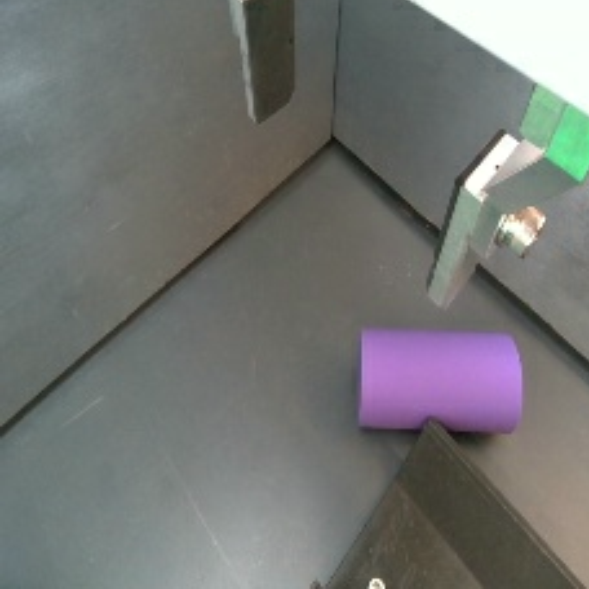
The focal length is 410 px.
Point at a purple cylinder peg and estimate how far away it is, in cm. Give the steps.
Location: (466, 381)
Edges: (363, 377), (520, 384)
Span in the image = √((520 - 363)² + (384 - 377)²) = 157 px
True span ≈ 9.7 cm
Depth = focal length × true span / span in the image = 410 × 9.7 / 157 = 25.3 cm
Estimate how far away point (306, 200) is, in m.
0.380
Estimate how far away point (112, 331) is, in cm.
31.9
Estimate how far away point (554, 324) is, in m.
0.305
